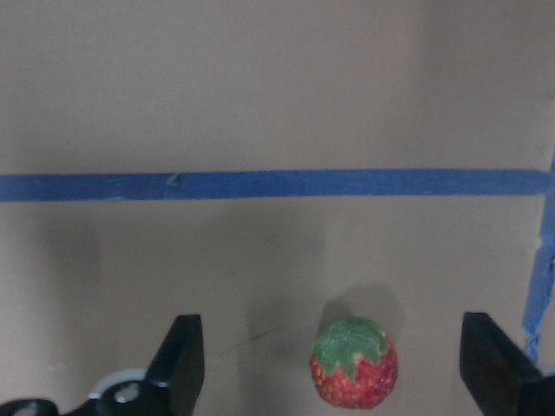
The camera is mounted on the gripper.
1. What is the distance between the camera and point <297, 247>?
About 6.8 in from the camera.
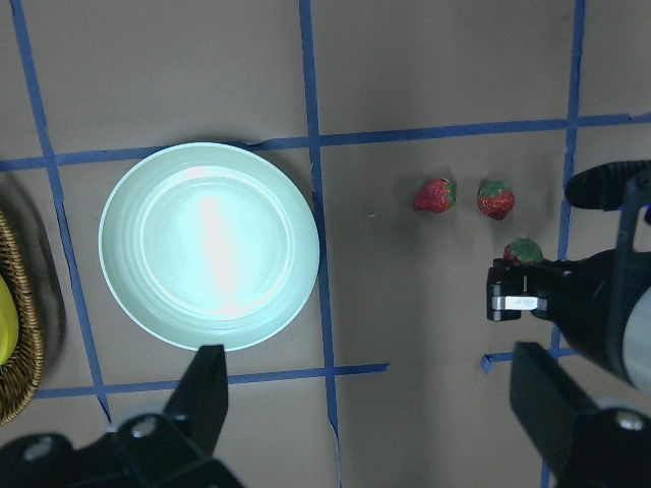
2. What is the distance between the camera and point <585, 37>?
About 16.5 in from the camera.
